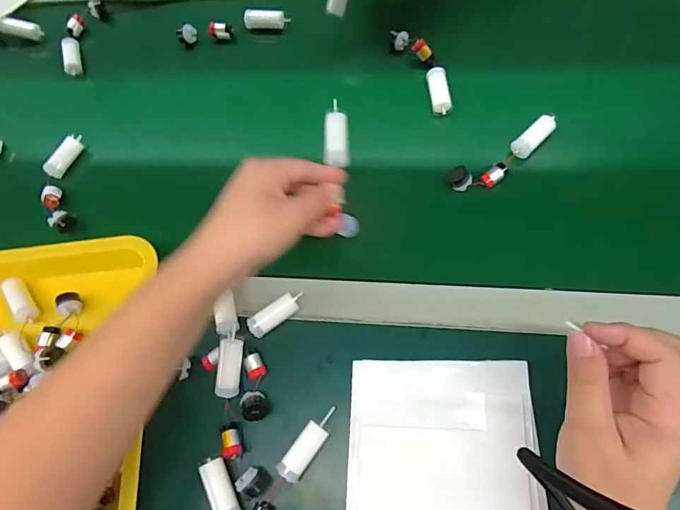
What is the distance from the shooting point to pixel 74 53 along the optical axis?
24.01 inches

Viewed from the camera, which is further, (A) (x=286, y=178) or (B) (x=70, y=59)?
(B) (x=70, y=59)

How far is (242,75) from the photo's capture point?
60.7cm

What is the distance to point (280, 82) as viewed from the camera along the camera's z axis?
2.016ft

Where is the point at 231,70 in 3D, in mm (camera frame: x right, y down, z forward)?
(-146, -248, 606)

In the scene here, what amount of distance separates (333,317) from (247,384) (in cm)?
10.0

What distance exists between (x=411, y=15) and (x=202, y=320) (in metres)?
0.494

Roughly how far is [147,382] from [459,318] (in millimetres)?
268

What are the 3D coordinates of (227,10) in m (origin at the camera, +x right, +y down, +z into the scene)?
(-0.153, -0.332, 0.612)

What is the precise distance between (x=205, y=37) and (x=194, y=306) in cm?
43.7

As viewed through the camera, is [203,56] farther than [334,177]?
Yes

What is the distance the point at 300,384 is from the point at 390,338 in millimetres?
92

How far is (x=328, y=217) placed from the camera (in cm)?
40.5

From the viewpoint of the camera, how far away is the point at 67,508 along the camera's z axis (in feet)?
0.957

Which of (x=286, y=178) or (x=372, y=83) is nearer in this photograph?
(x=286, y=178)

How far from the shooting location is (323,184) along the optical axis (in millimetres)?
394

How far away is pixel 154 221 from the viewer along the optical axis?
61.4 cm

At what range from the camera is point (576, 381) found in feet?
0.913

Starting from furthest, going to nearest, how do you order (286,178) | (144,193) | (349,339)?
(144,193), (349,339), (286,178)

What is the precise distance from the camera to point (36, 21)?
63.5 centimetres

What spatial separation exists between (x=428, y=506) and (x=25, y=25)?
77.9cm

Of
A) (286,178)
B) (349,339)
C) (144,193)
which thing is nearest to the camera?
(286,178)

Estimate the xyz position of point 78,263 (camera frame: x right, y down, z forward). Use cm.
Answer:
(-26.9, 0.9, 46.3)
